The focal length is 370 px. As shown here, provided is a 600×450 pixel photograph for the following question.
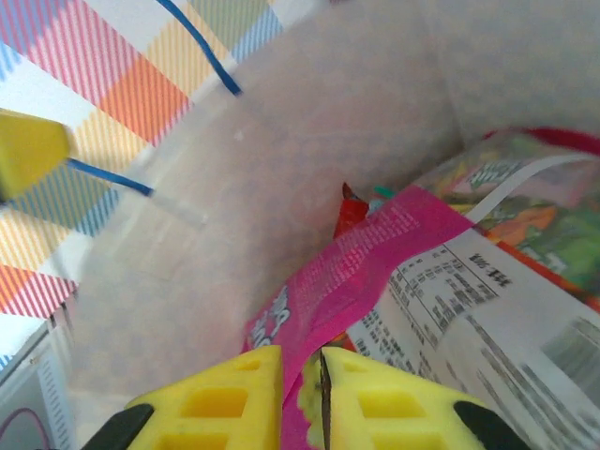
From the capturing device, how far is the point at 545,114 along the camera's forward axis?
17.5 centimetres

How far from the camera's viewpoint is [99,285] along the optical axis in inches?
6.98

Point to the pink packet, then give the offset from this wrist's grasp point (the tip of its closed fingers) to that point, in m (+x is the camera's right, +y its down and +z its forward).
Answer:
(366, 263), offset (0.033, -0.017, 0.086)

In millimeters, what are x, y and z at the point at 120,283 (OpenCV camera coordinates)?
(-89, 29, 187)

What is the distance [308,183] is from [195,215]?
0.083 meters

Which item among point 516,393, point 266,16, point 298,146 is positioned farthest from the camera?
point 266,16

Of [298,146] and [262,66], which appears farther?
[298,146]

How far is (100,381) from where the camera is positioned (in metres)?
0.176

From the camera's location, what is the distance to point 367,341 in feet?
0.516

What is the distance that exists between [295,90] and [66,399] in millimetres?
576

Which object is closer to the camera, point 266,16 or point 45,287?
point 266,16

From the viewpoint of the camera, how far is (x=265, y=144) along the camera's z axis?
21.9 cm

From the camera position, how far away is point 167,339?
21.2cm

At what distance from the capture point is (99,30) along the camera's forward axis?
1.376ft

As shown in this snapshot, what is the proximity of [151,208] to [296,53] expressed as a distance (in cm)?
10.9

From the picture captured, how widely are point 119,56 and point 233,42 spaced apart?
0.524 ft

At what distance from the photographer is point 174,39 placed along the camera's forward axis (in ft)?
1.556

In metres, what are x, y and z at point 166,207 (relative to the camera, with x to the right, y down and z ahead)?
(-0.070, -0.010, 0.198)
